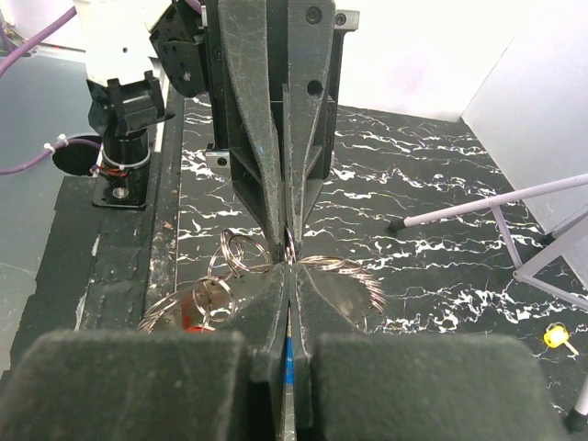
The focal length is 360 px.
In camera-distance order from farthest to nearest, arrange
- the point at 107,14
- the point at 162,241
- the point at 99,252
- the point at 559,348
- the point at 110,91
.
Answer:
the point at 559,348 → the point at 162,241 → the point at 99,252 → the point at 110,91 → the point at 107,14

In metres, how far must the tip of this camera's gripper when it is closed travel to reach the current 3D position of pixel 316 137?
0.067

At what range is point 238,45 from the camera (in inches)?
6.31

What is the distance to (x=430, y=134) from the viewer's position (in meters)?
0.845

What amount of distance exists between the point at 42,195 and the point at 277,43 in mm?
452

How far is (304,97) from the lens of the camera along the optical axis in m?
0.163

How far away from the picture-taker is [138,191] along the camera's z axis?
20.30 inches

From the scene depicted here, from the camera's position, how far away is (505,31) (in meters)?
0.799

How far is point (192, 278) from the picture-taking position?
0.456 meters

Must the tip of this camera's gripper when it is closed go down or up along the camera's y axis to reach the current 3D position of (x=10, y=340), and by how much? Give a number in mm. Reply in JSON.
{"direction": "down", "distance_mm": 98}

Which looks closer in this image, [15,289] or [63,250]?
[15,289]

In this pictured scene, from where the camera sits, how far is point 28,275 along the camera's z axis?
0.406 metres

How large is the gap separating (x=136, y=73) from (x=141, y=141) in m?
0.104

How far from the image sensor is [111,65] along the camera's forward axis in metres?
0.405

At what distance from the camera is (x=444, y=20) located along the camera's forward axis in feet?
2.493

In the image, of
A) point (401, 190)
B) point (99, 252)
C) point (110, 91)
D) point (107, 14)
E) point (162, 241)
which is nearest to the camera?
point (107, 14)

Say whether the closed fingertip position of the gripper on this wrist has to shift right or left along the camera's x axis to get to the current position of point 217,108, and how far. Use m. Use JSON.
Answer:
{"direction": "left", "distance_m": 0.041}

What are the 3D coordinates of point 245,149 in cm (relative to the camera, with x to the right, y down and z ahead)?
(-2.4, -3.6, 17.6)

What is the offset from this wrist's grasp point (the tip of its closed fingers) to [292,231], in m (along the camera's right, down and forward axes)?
(0.001, -0.016, 0.009)

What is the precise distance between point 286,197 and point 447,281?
48.2cm

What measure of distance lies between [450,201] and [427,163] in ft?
0.360

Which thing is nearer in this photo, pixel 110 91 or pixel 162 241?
pixel 110 91

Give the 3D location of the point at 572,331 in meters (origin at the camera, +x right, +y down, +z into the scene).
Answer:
(0.444, 0.170, 0.568)

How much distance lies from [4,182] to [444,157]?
79.3 centimetres

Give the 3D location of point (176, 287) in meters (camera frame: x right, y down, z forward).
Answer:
(-0.144, 0.077, 0.442)

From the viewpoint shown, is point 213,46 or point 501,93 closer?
point 213,46

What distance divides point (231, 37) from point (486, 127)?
89.2cm
